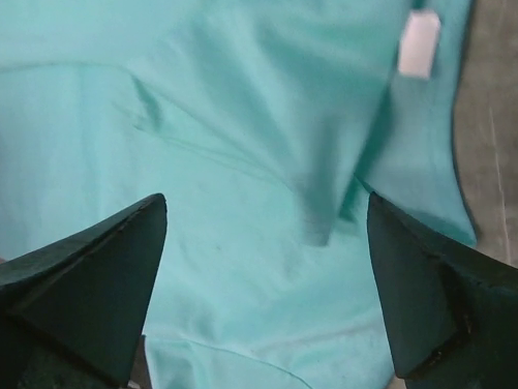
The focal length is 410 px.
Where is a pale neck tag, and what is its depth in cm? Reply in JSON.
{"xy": [419, 41], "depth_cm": 17.6}
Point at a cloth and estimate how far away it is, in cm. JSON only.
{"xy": [201, 57], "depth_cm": 24.1}
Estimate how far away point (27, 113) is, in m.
0.359
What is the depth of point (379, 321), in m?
0.225
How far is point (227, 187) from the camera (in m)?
0.257
